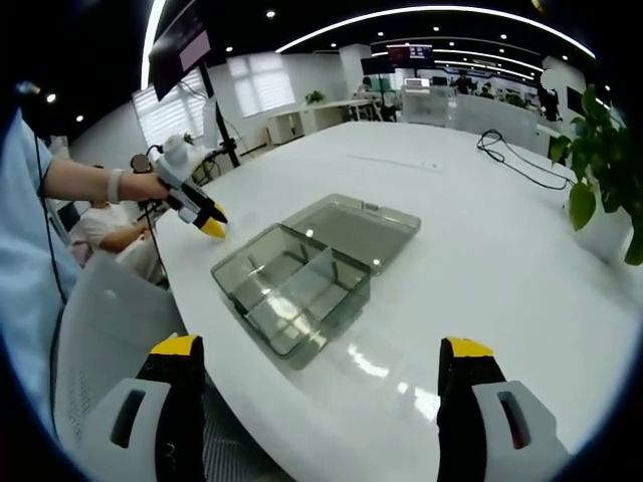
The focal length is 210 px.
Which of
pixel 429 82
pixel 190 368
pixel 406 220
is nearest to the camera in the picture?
pixel 190 368

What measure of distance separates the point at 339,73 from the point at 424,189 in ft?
20.728

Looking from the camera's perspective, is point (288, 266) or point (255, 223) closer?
point (288, 266)

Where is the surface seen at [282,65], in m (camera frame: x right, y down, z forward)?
(-0.961, -4.425, 3.758)

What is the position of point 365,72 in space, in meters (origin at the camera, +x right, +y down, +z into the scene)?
(0.722, -2.899, 2.631)

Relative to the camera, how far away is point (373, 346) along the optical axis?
0.182m

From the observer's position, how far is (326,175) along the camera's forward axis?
1.692ft

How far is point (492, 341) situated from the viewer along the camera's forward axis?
0.144 metres

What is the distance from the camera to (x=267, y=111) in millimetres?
4173

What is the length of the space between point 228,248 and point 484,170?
0.627 m

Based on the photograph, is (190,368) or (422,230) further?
(422,230)

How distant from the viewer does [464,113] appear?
2.399 ft

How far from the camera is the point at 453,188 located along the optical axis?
36.4 cm

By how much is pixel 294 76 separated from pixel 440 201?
566.9 cm

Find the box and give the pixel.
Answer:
(302, 286)

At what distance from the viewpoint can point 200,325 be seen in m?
0.235

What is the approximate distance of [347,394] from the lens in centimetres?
15.2

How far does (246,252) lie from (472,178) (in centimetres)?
49.0
